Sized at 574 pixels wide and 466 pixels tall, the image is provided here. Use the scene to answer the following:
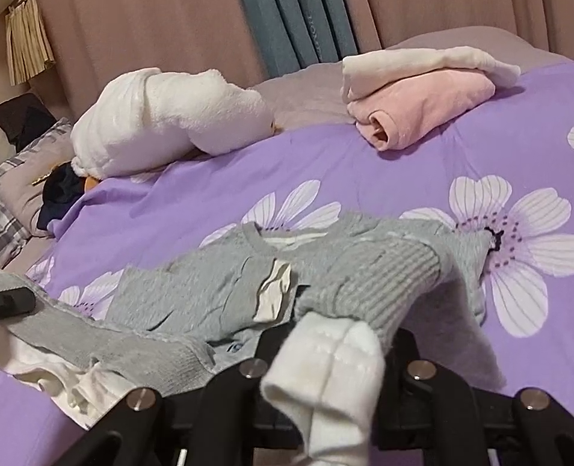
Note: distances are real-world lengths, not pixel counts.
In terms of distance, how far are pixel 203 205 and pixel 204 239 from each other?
0.09 m

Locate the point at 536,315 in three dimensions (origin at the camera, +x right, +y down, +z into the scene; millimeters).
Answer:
(199, 72, 245)

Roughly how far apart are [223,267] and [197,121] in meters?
0.27

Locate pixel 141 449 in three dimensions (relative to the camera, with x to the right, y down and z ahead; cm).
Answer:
(-3.0, 4.3, 6.0)

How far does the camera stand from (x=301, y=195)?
0.55 m

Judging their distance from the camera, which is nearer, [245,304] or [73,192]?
[245,304]

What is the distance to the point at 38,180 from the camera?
35.71 inches

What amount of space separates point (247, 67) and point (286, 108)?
0.61m

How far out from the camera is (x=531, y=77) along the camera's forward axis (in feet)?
1.63

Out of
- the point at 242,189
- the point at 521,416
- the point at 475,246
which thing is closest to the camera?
the point at 521,416

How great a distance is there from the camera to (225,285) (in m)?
0.41

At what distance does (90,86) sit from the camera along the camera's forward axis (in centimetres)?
148.1

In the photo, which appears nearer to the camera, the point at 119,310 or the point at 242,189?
the point at 119,310

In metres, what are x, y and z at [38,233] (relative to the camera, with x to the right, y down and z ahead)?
(-0.753, 0.016, 0.924)

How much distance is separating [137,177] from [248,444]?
2.442 ft

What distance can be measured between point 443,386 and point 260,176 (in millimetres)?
564

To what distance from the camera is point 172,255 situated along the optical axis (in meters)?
0.56

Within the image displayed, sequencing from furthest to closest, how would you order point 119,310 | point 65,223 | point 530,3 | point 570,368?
point 530,3 > point 65,223 > point 119,310 > point 570,368

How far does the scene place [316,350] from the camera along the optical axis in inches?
3.30

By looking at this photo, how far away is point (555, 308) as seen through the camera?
0.24m

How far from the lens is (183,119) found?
0.59 meters

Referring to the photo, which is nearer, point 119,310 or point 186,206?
point 119,310

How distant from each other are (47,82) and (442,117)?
6.188 ft
